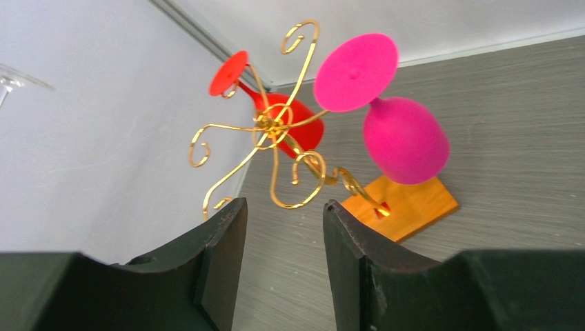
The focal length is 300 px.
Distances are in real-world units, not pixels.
The direct distance between pixel (174, 83) and pixel (299, 263) works out to 546 millimetres.
The camera sees pixel (326, 138) at a depth of 710 millimetres.
In the comparison between pixel (423, 247) and pixel (185, 298), the closer to the camera is pixel (185, 298).
Weighing pixel (174, 83) against pixel (110, 48) for camera distance, the nearer is pixel (110, 48).
Depth comparison of pixel (404, 132) and pixel (299, 263): the farther is pixel (299, 263).
